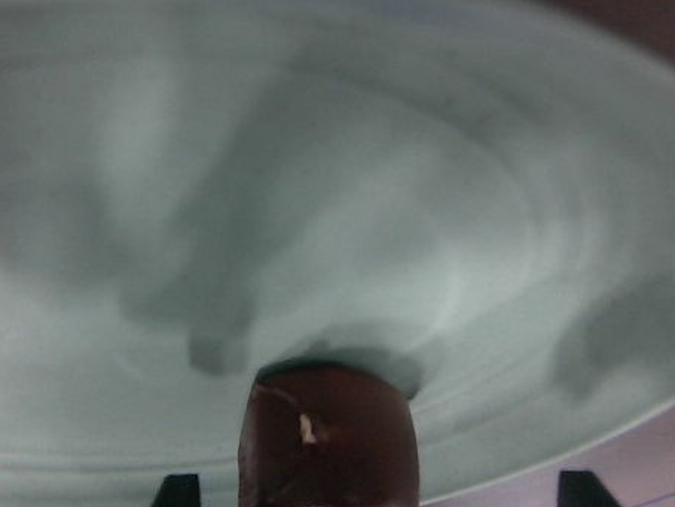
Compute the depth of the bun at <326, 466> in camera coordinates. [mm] ~139 millimetres
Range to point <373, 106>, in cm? ~8.6 centimetres
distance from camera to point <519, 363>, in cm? ~15.9 centimetres
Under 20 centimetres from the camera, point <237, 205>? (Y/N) Y
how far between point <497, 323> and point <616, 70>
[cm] ~8.9 centimetres
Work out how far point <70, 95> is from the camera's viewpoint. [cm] ~7.8 centimetres
